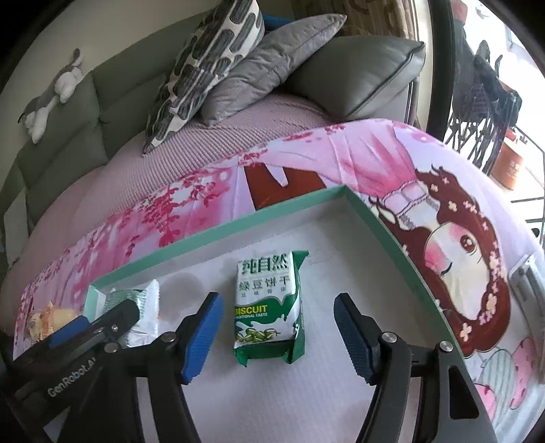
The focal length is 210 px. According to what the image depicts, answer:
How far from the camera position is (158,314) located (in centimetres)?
15.9

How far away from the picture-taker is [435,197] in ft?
0.583

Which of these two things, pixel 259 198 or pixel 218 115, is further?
pixel 218 115

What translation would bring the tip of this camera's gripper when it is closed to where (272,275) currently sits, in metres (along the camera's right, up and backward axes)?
(-0.004, 0.013, -0.009)

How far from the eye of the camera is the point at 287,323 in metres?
0.115

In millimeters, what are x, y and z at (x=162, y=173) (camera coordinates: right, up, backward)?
(-204, 121, -323)

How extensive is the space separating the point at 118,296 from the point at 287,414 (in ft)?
0.566

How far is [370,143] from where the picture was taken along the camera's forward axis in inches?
10.02

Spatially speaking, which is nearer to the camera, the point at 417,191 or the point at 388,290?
the point at 388,290

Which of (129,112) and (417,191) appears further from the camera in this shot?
(129,112)

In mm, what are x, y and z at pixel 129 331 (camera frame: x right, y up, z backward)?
(-117, -72, -125)

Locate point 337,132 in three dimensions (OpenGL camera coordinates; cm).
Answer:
(9.5, 16.7, -28.5)

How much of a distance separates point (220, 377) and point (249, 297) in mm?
66

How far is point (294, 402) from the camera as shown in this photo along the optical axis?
0.349 feet

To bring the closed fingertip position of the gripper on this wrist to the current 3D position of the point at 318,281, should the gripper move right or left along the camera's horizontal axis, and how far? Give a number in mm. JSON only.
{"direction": "right", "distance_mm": 31}

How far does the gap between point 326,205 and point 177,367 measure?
0.165m

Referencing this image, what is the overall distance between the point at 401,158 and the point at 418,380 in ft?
0.826

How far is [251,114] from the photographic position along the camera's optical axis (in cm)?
37.6

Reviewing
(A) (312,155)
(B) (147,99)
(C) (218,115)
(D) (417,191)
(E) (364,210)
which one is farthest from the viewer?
(B) (147,99)

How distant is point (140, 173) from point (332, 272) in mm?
400

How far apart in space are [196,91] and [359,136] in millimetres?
324

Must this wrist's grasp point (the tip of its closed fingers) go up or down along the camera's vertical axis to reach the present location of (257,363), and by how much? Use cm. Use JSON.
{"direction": "down", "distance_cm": 4.9}

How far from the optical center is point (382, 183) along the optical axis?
20.6cm

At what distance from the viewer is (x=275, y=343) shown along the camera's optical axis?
113mm

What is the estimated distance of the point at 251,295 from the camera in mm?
132

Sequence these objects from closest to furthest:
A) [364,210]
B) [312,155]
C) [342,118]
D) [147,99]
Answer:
[364,210] < [312,155] < [342,118] < [147,99]

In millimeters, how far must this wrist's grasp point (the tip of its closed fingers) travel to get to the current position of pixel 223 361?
65
